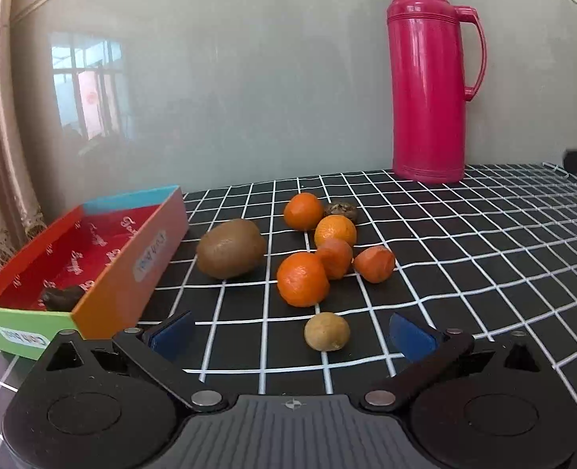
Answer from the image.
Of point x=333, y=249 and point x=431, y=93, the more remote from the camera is point x=431, y=93.
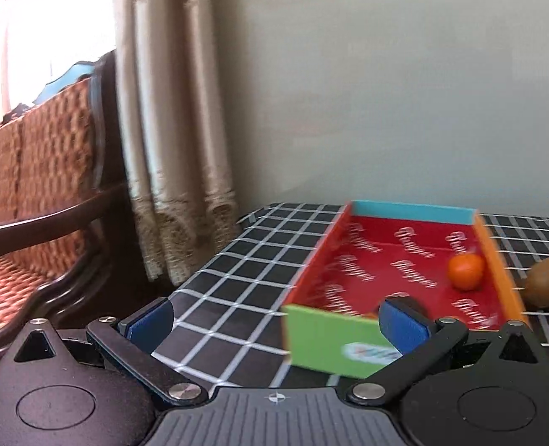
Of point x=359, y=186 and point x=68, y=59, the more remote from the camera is point x=68, y=59.
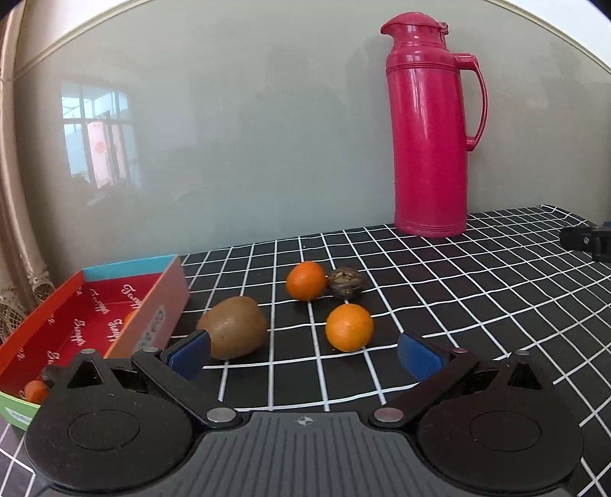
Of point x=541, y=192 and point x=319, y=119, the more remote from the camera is point x=541, y=192.
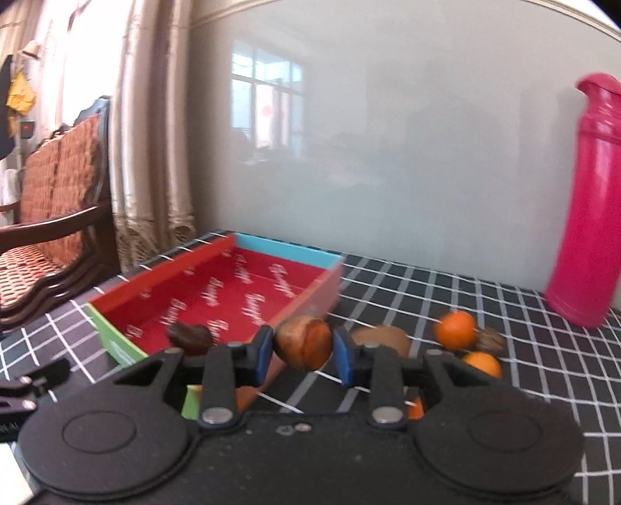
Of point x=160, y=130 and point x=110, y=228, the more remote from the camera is point x=110, y=228.
